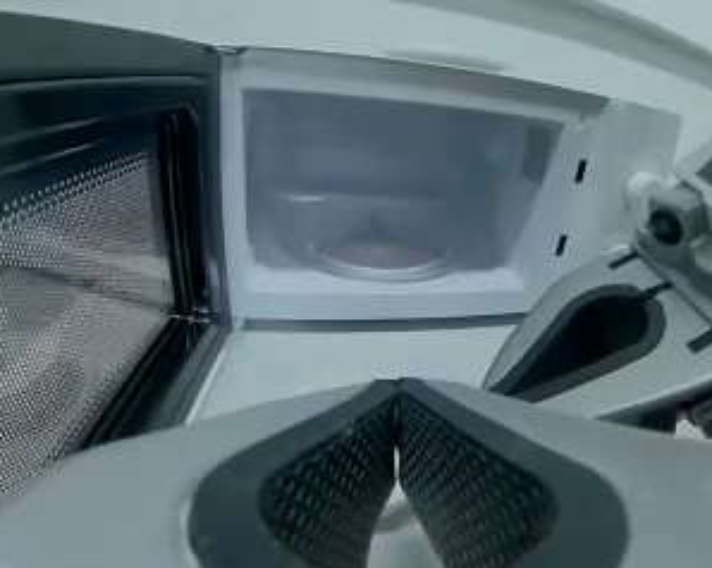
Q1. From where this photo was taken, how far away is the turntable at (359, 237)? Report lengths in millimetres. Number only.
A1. 452

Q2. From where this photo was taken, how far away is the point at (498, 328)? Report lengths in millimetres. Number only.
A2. 377

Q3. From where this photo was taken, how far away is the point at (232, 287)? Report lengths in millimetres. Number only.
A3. 328

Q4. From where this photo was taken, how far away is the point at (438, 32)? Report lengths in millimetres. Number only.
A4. 1115

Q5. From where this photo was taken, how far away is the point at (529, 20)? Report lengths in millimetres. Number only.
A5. 1079

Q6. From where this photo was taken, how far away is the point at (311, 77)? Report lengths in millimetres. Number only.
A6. 237

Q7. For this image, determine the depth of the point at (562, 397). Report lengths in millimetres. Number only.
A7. 129

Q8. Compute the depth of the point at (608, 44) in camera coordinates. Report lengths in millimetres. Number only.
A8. 1118

